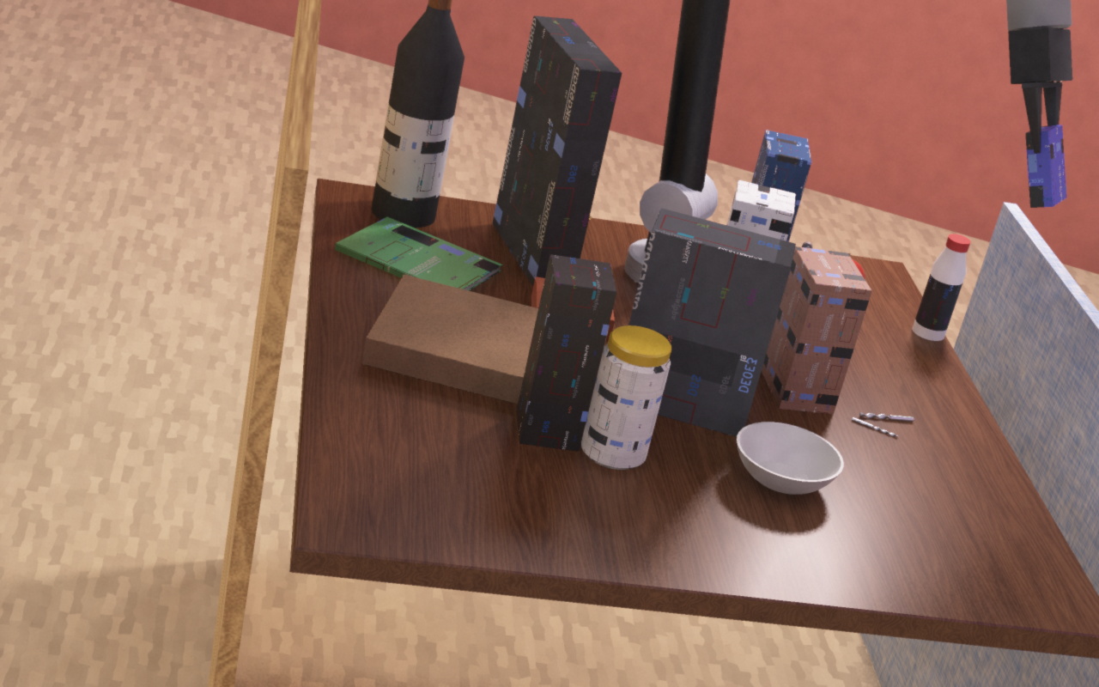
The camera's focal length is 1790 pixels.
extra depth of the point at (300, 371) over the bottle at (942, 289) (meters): 0.97
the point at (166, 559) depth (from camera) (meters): 2.75
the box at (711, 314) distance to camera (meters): 2.01
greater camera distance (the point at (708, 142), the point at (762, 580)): point at (708, 142)
